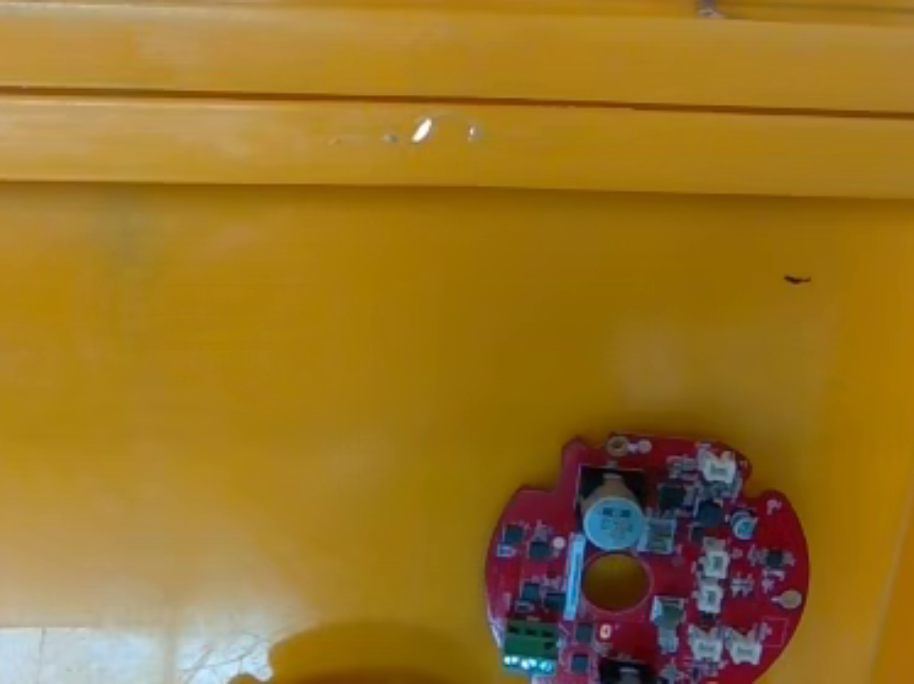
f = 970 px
Query: From the viewpoint of someone looking out from the camera, is the yellow bin at (x=248, y=111) on their right or left?
Result: left
Query: Pulling the circuit board at (x=706, y=579) to centre it in the picture: is the trailing edge its right or left side?
Result: right
